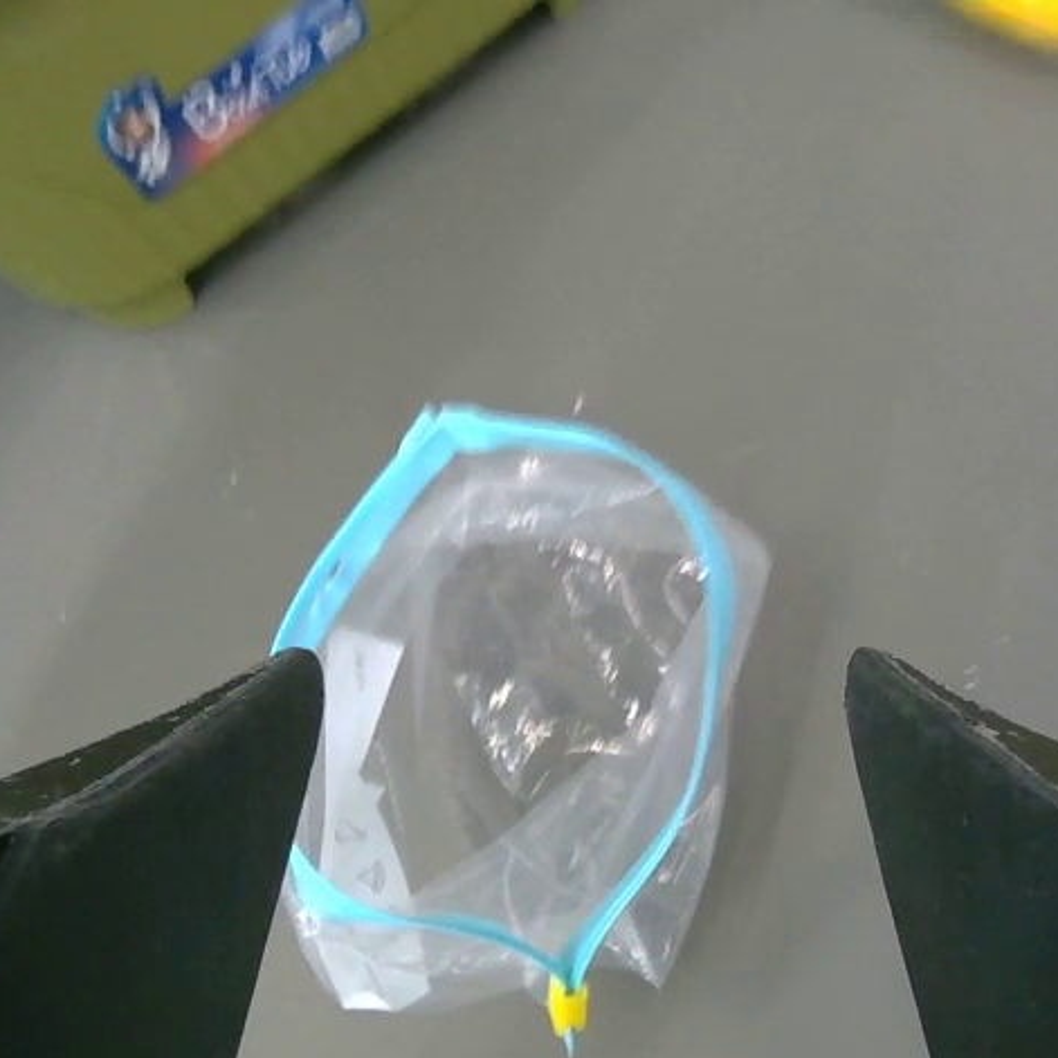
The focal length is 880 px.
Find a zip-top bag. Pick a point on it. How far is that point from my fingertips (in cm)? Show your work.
Where the fingertips would meet: at (582, 666), depth ≈ 14.9 cm
Zip-top bag: at (526, 612), depth ≈ 32.7 cm
Ahead = object depth - fingertip depth = 32.7 - 14.9 = 17.8 cm
Right of the fingertips ≈ -2.5 cm
Down from the fingertips ≈ 0.4 cm
Total distance = √(ahead² + right² + down²) = √(17.8² + (-2.5)² + 0.4²) = 18.0 cm
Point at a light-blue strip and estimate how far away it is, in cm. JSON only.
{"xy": [448, 432], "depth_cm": 33.9}
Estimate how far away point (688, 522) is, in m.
0.321
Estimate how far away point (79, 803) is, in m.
0.080
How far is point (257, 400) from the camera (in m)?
0.399
